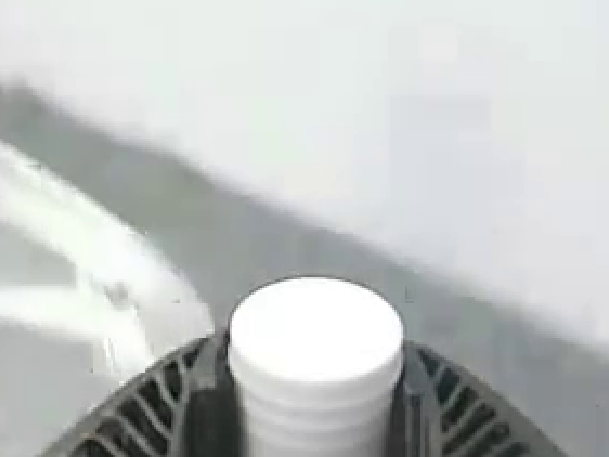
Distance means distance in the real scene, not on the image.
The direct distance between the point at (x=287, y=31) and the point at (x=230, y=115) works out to 8.0 cm.
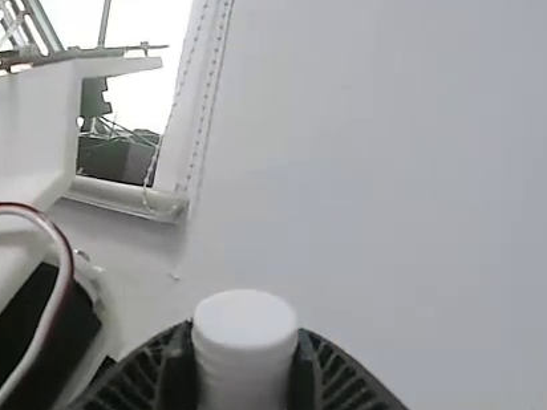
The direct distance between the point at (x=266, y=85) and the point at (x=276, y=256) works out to 17.1 cm.
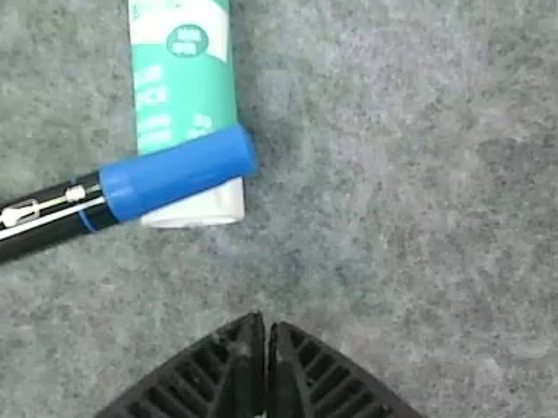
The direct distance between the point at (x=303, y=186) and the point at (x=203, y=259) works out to 2.6 cm.
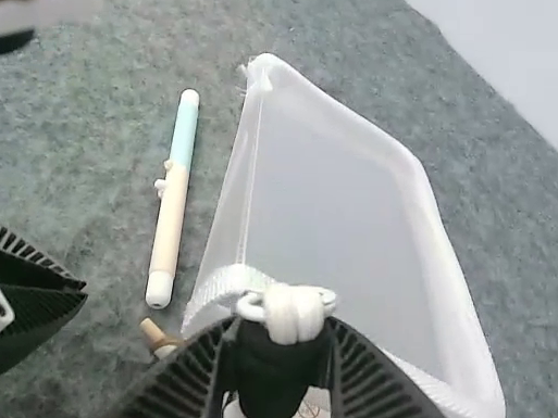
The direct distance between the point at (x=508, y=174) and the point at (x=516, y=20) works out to 13.8 cm.
